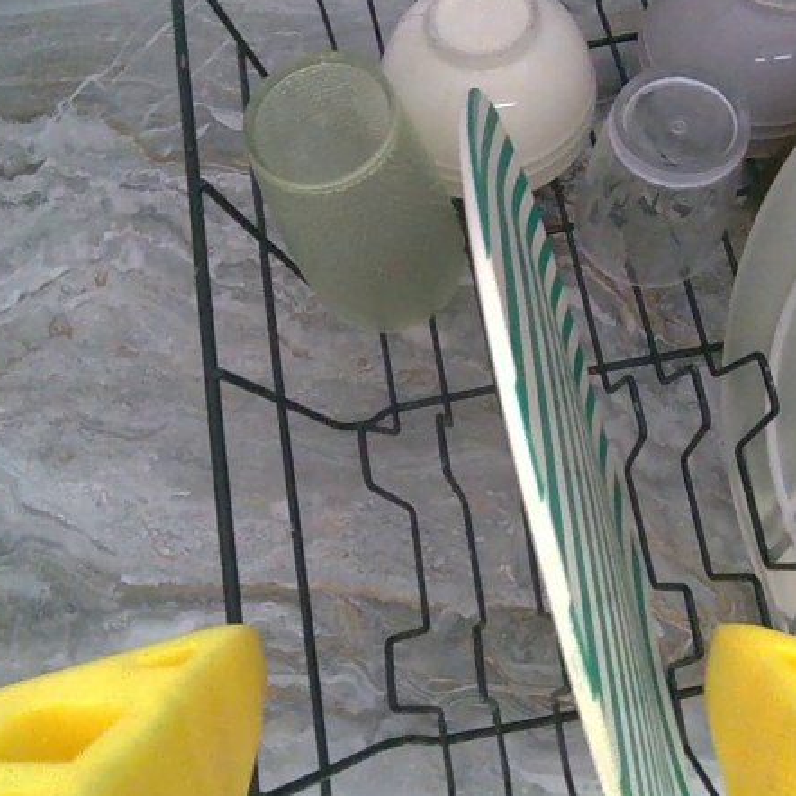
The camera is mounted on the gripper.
> Nudging the greenish cup at (350,189) sideways with fingers on its left side in the camera's view: toward the gripper or away from the gripper? Format: JSON
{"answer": "toward the gripper"}
> To get the lavender bowl at (755,40) out of the picture by the shortest sideways route, do I slide it left or right? Format: JSON
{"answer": "right"}
> Were the greenish cup at (350,189) moved across to the gripper's other side, would it appear right of the gripper in the image? Format: JSON
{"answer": "yes"}
